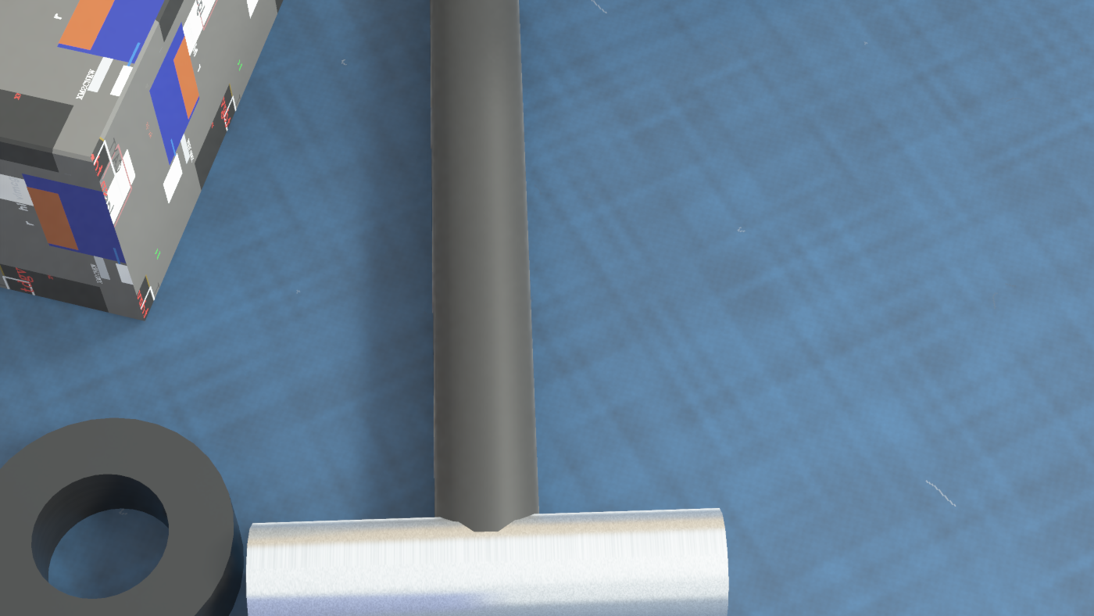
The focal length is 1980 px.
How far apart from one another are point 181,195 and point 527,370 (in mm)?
108

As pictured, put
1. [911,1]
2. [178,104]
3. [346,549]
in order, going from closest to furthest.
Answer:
1. [346,549]
2. [178,104]
3. [911,1]

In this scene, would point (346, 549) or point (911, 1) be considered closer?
point (346, 549)

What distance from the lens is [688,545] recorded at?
0.455m

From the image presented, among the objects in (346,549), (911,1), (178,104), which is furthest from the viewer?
(911,1)

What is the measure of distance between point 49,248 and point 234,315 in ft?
0.167

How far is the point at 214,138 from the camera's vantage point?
53.8 centimetres

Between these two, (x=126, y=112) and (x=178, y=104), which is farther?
(x=178, y=104)

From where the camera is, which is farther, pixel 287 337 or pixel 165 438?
pixel 287 337

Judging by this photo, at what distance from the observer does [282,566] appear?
452 millimetres

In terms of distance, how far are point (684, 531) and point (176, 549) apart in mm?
118

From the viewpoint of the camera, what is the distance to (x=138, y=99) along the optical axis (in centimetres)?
47.5

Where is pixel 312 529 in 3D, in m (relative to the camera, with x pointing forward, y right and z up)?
(0.459, -0.054, -0.051)

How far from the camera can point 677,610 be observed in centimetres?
45.7

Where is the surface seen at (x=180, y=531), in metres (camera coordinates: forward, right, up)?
(0.464, -0.086, -0.052)

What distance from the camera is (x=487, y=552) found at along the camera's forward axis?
0.454 m

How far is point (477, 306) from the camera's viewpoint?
489mm

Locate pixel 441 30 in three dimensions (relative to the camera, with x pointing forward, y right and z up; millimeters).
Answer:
(540, -29, 75)

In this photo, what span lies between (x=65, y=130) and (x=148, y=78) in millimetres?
28

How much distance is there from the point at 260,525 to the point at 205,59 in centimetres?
12.9

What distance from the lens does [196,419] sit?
0.501 meters

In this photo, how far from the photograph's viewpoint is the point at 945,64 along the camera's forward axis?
0.562m

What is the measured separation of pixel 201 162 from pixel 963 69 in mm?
215
